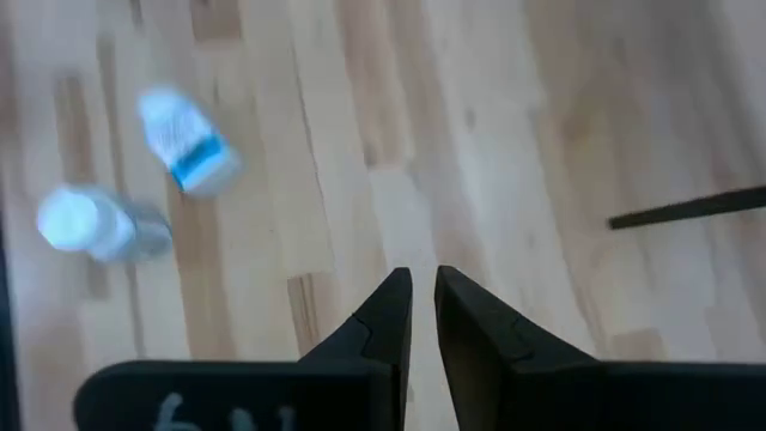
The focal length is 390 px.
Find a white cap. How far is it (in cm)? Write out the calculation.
Pixel: (73, 225)
Edges: (49, 241), (91, 199)
Size in pixels = √((91 − 49)² + (241 − 199)²) = 59 px
Physical size ≈ 3.8 cm
Depth = focal length × physical size ÷ size in pixels = 390 × 3.8 ÷ 59 = 25.1 cm
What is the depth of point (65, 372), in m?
0.321
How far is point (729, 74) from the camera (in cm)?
36.3
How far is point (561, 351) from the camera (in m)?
0.061
